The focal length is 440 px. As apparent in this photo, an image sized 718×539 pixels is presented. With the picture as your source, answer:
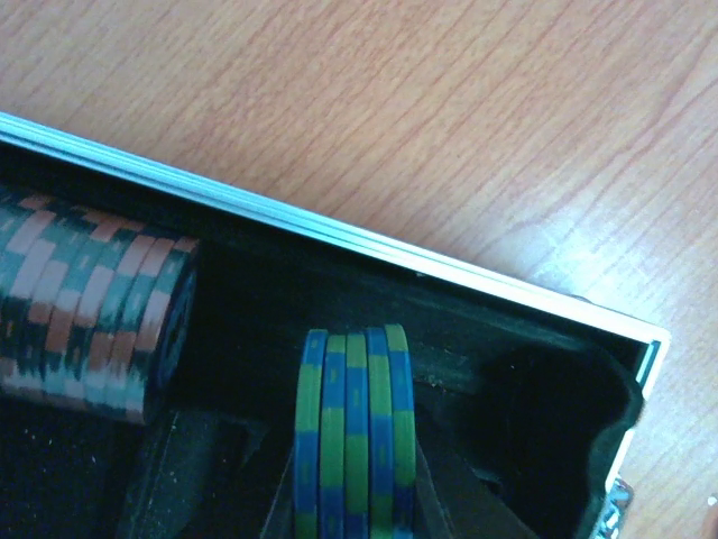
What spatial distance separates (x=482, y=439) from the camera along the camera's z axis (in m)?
0.125

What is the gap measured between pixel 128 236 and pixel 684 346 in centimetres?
17.5

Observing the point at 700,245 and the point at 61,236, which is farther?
the point at 700,245

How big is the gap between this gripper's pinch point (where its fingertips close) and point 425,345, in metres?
0.034

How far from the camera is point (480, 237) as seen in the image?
0.428ft

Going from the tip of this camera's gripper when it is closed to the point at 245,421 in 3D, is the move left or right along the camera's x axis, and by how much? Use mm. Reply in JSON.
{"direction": "left", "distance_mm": 28}

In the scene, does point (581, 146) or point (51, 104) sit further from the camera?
point (581, 146)

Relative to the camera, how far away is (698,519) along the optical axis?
0.547 feet

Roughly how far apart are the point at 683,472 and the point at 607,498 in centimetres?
7.9

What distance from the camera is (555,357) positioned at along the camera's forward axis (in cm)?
11.5

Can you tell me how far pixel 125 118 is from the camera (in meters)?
0.108

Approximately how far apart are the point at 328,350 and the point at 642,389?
86 mm

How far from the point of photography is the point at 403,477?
0.205 feet

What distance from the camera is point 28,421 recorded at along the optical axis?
10.6cm

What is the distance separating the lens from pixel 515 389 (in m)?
0.126

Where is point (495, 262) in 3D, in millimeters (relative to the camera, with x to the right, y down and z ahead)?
(42, -3, 133)

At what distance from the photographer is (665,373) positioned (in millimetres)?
152

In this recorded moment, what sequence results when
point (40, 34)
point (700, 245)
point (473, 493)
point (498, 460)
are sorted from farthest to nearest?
point (700, 245) > point (498, 460) > point (40, 34) > point (473, 493)

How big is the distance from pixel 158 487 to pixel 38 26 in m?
0.116

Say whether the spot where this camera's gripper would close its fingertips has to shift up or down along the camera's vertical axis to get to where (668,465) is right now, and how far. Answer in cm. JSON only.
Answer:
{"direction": "down", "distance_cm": 3.7}

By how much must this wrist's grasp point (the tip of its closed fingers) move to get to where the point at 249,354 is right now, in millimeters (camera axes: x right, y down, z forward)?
(-27, -14, 16)

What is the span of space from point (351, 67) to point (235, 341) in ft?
0.253

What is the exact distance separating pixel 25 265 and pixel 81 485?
7.0cm

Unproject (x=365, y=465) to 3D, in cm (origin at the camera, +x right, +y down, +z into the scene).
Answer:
(0.1, 2.7, 6.1)

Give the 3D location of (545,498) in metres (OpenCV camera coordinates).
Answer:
(0.052, 0.061, 0.117)

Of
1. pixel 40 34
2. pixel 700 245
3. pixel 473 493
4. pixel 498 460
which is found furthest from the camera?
pixel 700 245
